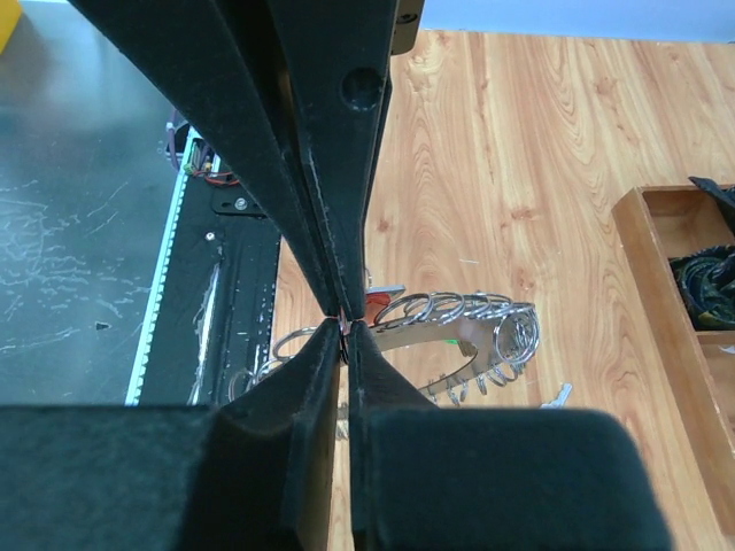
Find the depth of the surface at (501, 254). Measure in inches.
20.0 in.
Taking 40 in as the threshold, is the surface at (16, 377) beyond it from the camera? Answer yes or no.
No.
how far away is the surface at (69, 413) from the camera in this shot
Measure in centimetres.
3.3 cm.
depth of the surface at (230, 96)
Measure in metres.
0.081 m.
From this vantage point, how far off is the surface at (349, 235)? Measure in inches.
4.5 in.
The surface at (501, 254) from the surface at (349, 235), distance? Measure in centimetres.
42.5 cm.
